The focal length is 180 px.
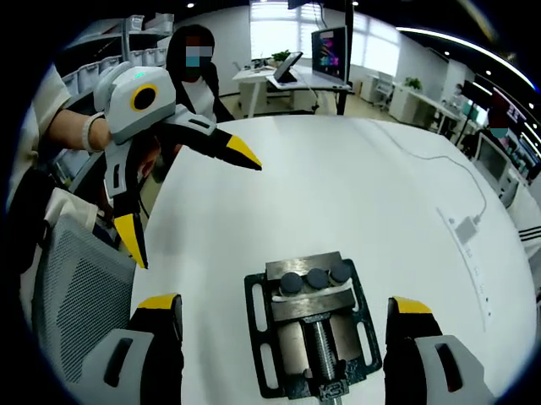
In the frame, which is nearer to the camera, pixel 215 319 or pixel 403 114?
pixel 215 319

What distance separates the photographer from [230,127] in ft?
1.56

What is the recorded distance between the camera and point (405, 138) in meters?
0.47

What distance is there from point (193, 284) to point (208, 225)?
9.2cm

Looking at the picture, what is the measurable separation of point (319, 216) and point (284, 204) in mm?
57

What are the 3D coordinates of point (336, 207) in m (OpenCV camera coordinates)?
(0.089, -0.010, 0.273)

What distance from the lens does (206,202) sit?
283 millimetres

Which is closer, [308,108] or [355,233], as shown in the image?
[355,233]

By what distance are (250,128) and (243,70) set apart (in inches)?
98.61

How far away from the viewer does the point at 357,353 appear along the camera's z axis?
0.403 ft

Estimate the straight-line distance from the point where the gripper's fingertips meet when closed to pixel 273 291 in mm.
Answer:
42

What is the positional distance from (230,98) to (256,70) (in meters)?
1.96

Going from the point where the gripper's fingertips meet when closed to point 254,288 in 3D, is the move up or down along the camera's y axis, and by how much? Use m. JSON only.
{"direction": "down", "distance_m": 0.024}

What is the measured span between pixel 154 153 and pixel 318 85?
55.5cm

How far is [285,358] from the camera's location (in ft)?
0.41

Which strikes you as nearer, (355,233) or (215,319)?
(215,319)

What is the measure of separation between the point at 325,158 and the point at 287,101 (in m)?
3.32

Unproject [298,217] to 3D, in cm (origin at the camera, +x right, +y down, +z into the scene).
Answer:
(2.7, 0.5, 26.1)

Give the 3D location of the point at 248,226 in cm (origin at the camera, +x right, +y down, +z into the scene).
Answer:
(-4.4, 1.8, 25.1)

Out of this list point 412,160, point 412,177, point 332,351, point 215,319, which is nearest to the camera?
point 332,351

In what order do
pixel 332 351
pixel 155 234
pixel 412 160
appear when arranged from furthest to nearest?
pixel 412 160 → pixel 155 234 → pixel 332 351

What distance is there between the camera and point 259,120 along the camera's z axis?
19.85 inches

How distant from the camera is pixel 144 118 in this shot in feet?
0.38

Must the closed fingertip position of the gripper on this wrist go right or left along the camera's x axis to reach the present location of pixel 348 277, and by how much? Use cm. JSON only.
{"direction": "right", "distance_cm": 5.5}

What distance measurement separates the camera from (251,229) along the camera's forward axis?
9.77 inches

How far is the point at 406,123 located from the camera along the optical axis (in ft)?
8.30

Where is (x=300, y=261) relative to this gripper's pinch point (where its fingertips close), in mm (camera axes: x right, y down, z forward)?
(16, -14, 47)
